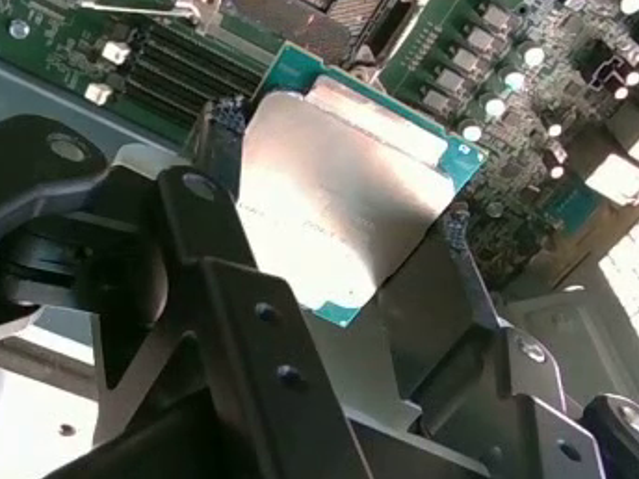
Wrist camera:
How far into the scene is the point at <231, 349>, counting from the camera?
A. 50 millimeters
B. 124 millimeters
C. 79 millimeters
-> C. 79 millimeters
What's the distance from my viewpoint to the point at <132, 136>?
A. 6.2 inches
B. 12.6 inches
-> B. 12.6 inches
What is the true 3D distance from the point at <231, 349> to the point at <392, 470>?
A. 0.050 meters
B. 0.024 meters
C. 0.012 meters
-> B. 0.024 meters
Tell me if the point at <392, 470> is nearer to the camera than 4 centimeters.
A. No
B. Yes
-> A. No
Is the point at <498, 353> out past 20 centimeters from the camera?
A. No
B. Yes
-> A. No
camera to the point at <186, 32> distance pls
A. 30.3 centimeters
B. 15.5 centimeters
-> A. 30.3 centimeters
